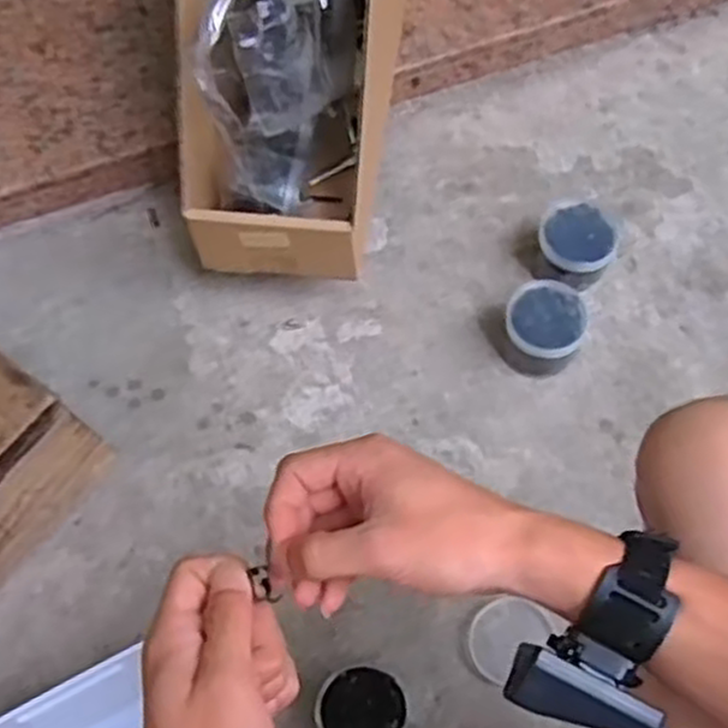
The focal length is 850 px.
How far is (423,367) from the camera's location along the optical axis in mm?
906

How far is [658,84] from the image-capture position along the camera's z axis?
101.2 cm

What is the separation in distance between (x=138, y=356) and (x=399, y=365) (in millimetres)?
275

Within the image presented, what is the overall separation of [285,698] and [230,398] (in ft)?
1.707

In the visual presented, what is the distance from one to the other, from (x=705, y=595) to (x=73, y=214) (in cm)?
83.1

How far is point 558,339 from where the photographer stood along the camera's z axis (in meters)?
0.844

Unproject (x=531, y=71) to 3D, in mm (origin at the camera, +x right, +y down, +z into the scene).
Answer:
(195, -330, 1027)

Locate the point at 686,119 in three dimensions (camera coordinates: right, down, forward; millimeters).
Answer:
(369, -273, 1001)

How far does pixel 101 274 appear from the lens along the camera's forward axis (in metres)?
0.963

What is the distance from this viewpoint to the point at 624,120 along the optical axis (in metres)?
1.002

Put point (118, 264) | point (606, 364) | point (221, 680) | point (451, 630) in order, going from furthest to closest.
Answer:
point (118, 264)
point (606, 364)
point (451, 630)
point (221, 680)

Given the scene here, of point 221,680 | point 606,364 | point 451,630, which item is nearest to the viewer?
point 221,680

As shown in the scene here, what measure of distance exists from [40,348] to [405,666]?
0.503m

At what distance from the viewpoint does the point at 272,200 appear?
801 millimetres

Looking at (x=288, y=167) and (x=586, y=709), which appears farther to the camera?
(x=288, y=167)

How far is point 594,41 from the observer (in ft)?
3.397

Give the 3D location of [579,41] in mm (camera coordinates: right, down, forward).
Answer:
(249, -363, 1025)

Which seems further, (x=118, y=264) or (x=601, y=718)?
(x=118, y=264)

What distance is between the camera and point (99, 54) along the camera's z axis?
1.007 metres

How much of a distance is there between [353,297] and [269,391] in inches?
5.49

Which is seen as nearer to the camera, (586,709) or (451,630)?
(586,709)

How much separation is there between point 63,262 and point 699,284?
68.9 centimetres

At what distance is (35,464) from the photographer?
30.30 inches
